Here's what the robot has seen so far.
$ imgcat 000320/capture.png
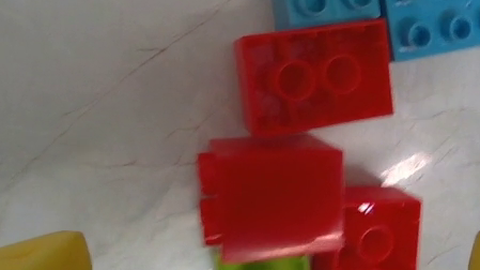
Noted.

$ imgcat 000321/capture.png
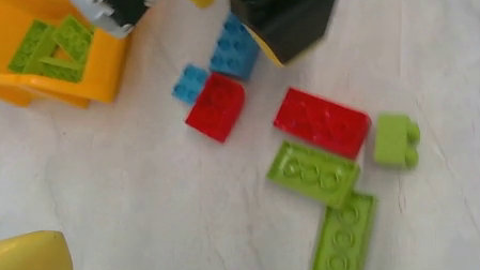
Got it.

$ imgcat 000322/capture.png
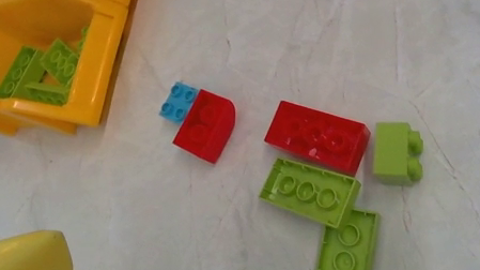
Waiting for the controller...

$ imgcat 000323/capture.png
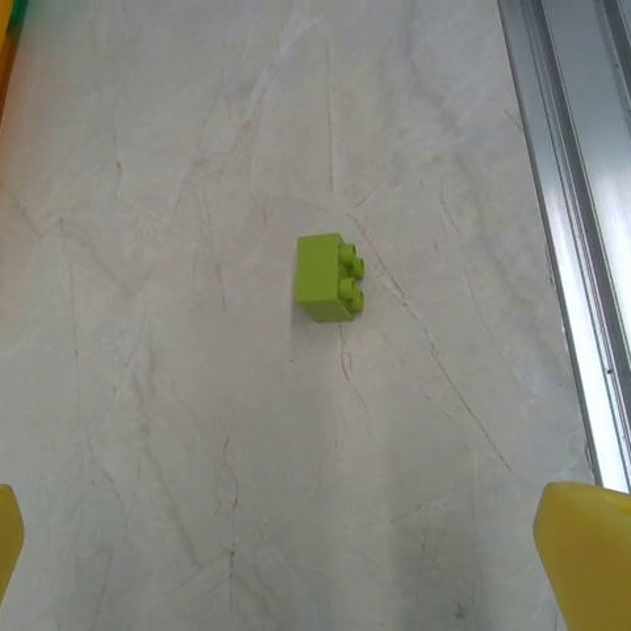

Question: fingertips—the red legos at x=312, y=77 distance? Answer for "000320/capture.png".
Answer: Approximately 2.3 inches.

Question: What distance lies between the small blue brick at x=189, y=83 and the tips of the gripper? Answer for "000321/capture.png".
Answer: Approximately 11.0 inches.

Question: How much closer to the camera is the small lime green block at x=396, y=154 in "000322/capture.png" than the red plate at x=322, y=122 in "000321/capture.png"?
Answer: 2.2 inches.

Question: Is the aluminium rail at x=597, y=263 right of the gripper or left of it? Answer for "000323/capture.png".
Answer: Right.

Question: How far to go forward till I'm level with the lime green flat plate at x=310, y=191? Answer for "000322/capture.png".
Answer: Approximately 5.9 inches.

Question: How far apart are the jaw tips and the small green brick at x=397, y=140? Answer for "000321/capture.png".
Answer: Approximately 7.3 inches.

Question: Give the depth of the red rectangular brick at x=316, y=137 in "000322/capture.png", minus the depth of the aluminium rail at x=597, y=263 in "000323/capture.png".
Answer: 2.6 inches.

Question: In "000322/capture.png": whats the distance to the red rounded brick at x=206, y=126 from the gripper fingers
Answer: Approximately 9.0 inches.

